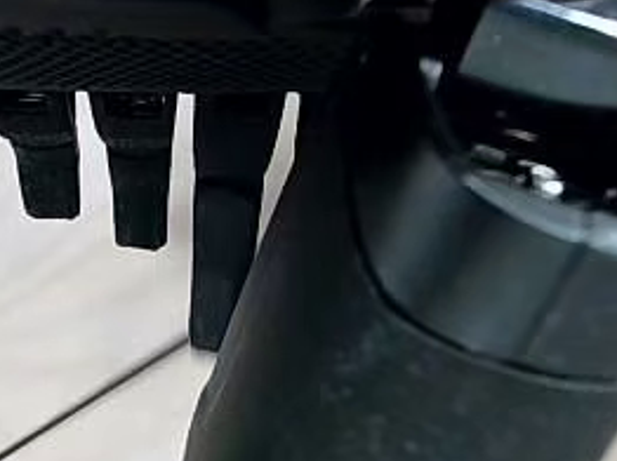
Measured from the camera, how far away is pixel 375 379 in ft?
0.205

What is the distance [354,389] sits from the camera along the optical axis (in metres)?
0.063

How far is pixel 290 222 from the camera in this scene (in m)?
0.067

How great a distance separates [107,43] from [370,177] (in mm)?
31

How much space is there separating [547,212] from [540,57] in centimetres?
1.2

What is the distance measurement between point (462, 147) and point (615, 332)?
0.018 m

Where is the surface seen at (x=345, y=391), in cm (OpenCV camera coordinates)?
(0.3, 1.4, 6.4)

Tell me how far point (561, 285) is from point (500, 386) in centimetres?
1.0

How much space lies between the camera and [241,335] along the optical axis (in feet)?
0.240

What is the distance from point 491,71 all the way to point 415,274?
0.055 ft

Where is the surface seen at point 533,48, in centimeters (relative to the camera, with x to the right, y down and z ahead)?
(1.6, -1.4, 5.6)

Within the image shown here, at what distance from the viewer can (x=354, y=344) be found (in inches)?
2.44

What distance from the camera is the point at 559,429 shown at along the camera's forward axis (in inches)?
2.48

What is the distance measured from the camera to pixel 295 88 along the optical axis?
3.24 inches

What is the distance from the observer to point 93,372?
25.7 cm

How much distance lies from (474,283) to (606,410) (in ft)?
0.053

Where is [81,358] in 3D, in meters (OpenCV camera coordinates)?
(-0.086, 0.049, 0.261)

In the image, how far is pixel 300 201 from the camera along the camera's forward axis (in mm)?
66
